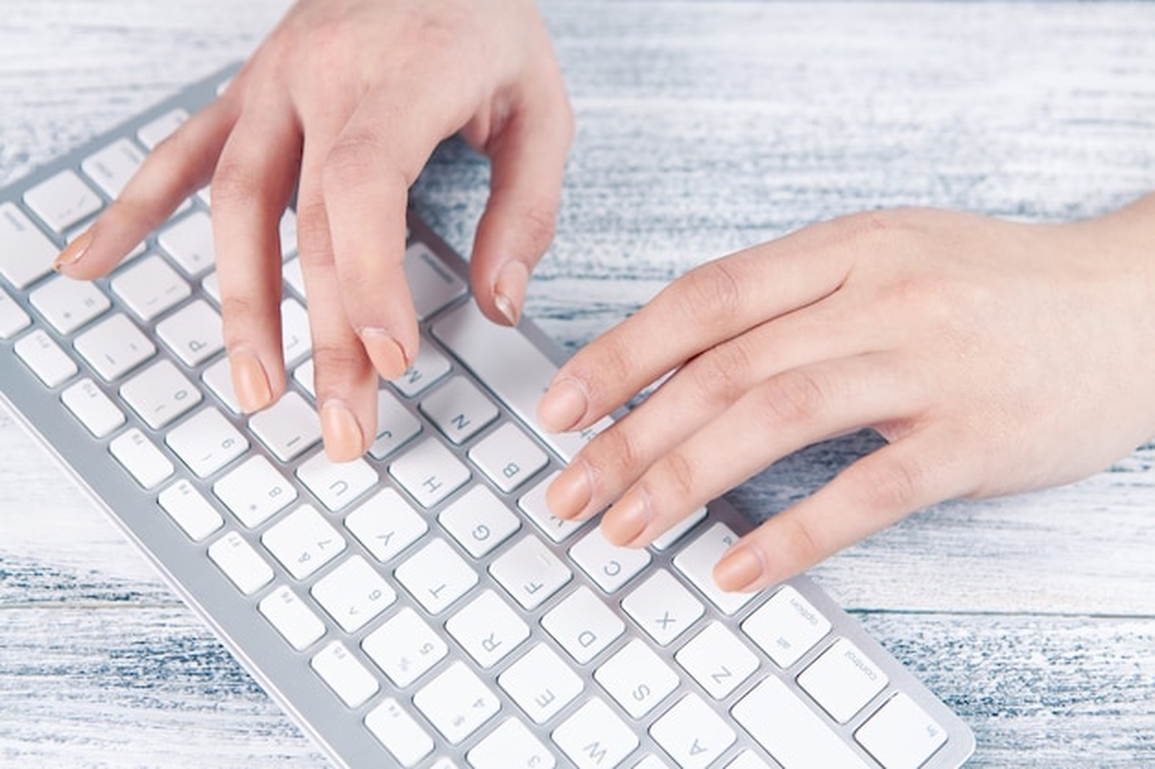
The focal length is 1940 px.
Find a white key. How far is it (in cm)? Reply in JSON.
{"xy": [508, 369], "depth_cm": 50.9}
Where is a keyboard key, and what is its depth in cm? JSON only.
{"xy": [842, 681], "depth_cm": 46.2}
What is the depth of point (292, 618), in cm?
46.3
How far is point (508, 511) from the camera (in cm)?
48.4
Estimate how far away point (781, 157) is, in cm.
58.0
